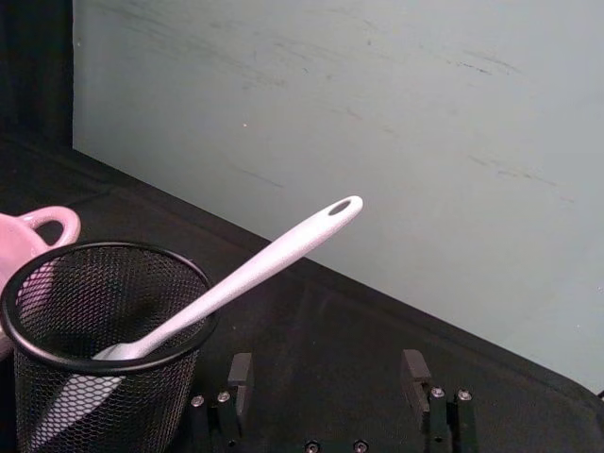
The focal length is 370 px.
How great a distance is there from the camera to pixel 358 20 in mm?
612

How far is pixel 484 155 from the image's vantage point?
630 mm

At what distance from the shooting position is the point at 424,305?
76.6 cm

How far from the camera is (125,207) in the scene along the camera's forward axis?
1.363 feet

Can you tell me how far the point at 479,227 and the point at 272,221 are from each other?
40.7 centimetres

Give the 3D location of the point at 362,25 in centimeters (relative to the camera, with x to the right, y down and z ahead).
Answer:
(10.2, -33.4, 61.3)

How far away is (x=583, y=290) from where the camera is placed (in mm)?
665

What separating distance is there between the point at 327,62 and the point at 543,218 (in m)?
0.463

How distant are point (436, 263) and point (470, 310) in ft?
0.398

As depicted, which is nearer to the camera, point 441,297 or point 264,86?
point 264,86

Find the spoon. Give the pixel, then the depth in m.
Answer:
(273, 260), 0.172 m

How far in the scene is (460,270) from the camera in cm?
71.6

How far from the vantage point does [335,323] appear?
14.45 inches

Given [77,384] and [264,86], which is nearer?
[77,384]

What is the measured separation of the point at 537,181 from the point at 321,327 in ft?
1.621

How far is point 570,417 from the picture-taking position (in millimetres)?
380

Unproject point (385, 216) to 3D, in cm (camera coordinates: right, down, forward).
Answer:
(16.2, -2.0, 72.0)

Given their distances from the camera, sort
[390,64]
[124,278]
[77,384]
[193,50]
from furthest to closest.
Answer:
1. [193,50]
2. [390,64]
3. [124,278]
4. [77,384]
